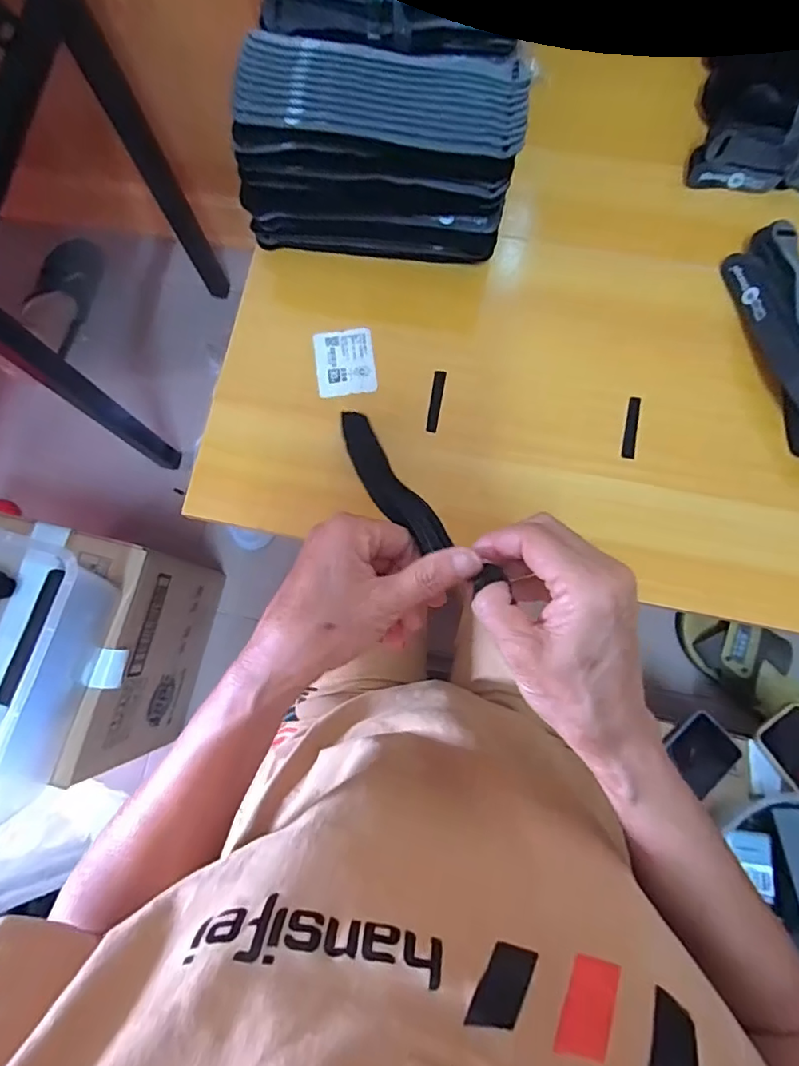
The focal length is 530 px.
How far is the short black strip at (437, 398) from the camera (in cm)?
44.6
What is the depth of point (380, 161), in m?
0.376
